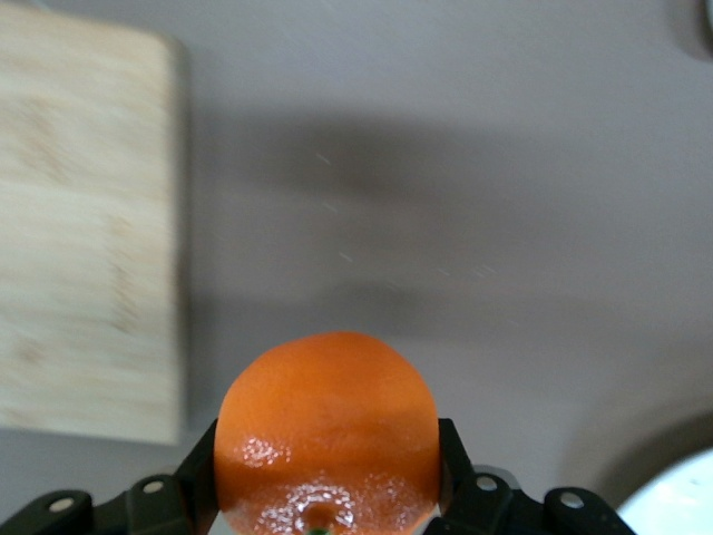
Find the distance between the point at (x=199, y=278) and the camera. Answer in cm. Digits only.
24.3
How far is the point at (x=311, y=408) from where the picture was taken (cm)? Digits only.
12.3
Of the two, the point at (x=573, y=311) and the point at (x=398, y=421), which one is farther back?
point at (x=573, y=311)
How far is the point at (x=175, y=411) from where the picture was taken (cm)? Digits only.
27.2
The point at (x=28, y=333) — depth (cm)? Digits only.
24.0
What distance is there between the point at (x=311, y=408) and the point at (x=28, y=333) (cm)? Digits only.
20.9
In this picture, how far from the camera is the point at (x=384, y=307) (cm)? Digits only.
25.4
In three-dimensional space, how far apart are the point at (x=175, y=411) and the point at (x=199, y=278) (cm)? Digits only.
9.4
